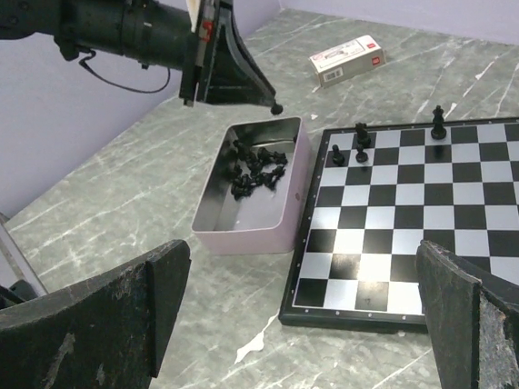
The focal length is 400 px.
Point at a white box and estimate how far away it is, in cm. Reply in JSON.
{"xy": [347, 60], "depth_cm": 63.5}
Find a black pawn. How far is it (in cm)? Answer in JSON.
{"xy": [336, 153], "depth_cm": 51.5}
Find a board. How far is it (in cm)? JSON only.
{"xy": [463, 192], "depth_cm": 43.7}
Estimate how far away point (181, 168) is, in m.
0.62
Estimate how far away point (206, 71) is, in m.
0.38
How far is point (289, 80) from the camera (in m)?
0.70
